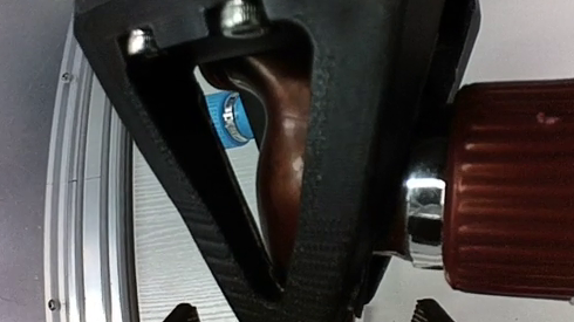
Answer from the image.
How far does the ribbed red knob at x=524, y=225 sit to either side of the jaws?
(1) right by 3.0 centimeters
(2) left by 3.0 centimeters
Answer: (1) right by 3.0 centimeters
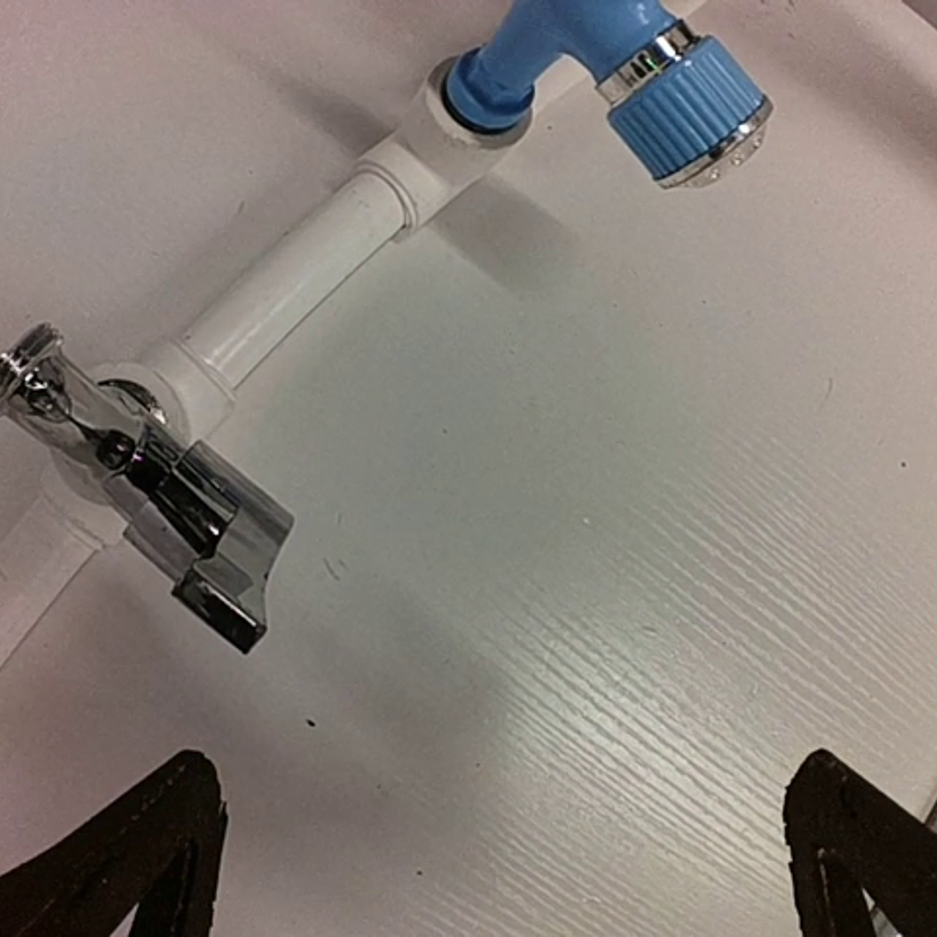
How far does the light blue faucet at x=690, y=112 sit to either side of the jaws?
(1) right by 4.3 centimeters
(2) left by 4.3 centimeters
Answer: (1) right by 4.3 centimeters
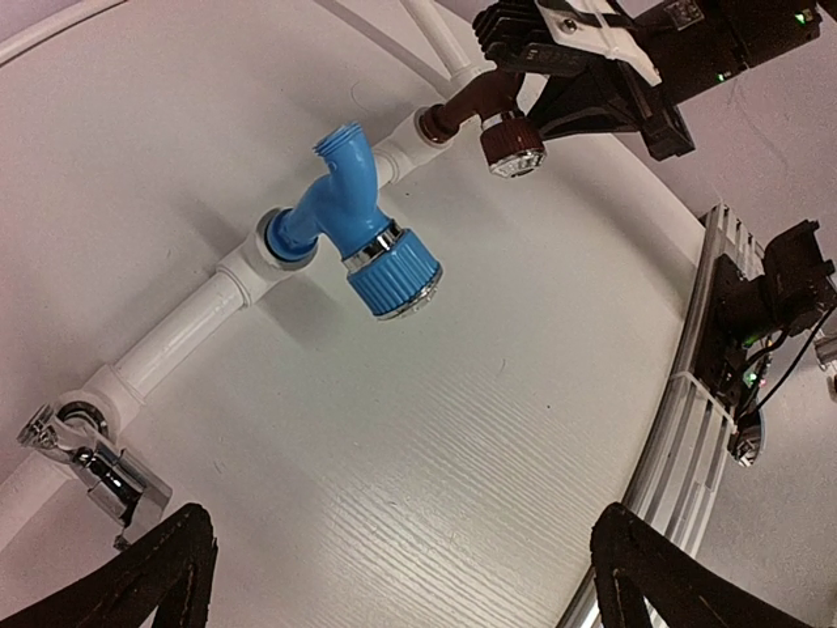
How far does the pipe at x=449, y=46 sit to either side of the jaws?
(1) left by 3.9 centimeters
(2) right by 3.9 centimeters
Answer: (2) right by 3.9 centimeters
